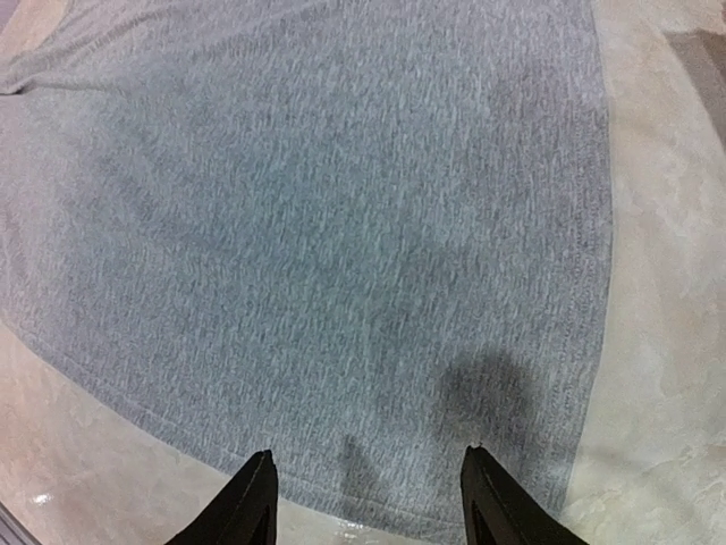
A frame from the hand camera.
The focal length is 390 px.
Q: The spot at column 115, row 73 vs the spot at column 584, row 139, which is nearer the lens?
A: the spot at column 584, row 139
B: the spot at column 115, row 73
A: A
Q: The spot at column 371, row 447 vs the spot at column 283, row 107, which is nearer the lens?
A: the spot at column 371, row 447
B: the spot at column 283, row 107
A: A
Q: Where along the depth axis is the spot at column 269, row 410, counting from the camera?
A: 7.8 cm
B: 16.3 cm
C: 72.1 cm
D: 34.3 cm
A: B
